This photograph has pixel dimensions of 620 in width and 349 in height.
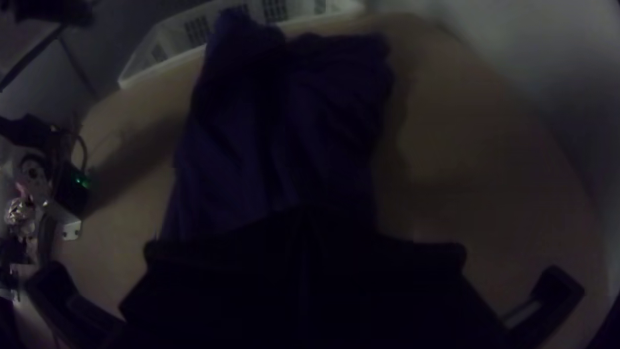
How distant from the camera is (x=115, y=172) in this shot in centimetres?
21.8

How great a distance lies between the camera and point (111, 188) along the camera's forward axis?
206mm

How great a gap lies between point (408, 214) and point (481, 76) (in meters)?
0.276

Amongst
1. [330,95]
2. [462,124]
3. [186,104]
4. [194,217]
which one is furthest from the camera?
[186,104]

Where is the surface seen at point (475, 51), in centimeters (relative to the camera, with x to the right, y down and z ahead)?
(39.9, -27.7, 38.0)

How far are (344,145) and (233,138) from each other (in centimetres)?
5.9

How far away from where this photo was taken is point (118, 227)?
179mm

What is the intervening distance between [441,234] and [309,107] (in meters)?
0.143

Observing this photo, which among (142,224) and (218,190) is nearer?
(218,190)

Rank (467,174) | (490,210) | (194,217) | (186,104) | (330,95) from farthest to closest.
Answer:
(186,104) → (467,174) → (490,210) → (330,95) → (194,217)

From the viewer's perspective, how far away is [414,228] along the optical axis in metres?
0.166

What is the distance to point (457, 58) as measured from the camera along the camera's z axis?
0.938ft

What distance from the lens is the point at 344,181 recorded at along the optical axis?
0.358 feet

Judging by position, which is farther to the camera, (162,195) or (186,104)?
(186,104)

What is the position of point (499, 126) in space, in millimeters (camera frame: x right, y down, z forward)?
(239, -52, 210)

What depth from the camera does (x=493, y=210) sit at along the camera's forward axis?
0.162 m

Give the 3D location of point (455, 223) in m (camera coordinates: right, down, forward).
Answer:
(0.122, 0.045, 0.163)

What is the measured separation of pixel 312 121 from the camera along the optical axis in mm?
118

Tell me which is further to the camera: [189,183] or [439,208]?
[439,208]

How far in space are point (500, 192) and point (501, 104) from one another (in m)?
0.151

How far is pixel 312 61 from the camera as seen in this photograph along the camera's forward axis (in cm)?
14.2

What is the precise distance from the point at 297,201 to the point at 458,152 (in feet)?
0.604

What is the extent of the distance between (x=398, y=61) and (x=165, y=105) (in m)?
0.342
